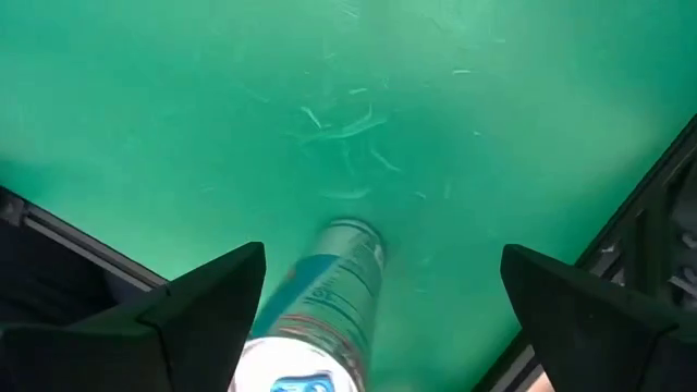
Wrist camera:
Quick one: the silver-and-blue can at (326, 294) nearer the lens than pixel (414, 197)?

Yes

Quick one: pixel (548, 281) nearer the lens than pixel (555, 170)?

Yes

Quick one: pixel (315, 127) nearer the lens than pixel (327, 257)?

No

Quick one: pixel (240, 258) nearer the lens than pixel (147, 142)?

Yes

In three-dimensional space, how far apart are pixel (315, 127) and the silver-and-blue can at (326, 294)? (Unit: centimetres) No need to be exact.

12cm

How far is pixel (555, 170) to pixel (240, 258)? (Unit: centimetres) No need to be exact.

21cm

